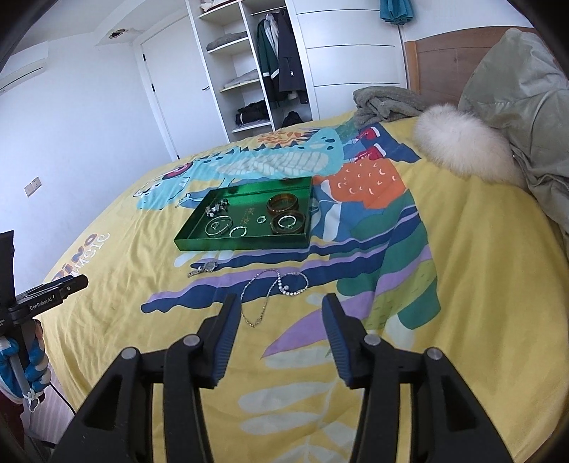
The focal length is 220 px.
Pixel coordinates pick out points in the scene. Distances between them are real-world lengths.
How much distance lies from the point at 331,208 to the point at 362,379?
390 mm

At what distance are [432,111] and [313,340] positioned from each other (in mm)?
526

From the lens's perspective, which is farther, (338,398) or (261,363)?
(261,363)

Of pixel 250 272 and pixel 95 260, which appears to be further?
pixel 95 260

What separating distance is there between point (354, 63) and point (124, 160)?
2271mm

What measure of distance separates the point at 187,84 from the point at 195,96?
17.9 centimetres

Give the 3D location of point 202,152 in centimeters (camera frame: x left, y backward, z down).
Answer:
(51.9, -126.7, -50.3)

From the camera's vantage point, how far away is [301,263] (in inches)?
14.56

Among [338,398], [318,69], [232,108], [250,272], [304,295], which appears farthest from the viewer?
[232,108]

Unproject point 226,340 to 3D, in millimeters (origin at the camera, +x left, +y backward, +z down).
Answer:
(24, -81, 45)

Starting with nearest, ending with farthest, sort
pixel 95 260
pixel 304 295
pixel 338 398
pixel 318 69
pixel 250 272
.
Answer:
pixel 338 398 → pixel 304 295 → pixel 250 272 → pixel 95 260 → pixel 318 69

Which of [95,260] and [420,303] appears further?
[95,260]

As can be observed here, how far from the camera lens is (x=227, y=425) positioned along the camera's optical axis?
181 mm

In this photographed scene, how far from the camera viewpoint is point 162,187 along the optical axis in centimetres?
88.7

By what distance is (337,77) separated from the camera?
3.981 ft

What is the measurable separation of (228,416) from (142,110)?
9.380 feet

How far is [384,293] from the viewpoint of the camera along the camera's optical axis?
261mm

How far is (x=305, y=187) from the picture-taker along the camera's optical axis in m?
0.556

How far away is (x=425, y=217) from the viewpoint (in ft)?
0.927

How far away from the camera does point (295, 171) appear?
620 millimetres

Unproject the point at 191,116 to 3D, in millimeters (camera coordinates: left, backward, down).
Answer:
(1049, -2088, -1317)

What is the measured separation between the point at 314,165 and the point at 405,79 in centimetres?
124.6

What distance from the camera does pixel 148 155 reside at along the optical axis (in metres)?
2.092
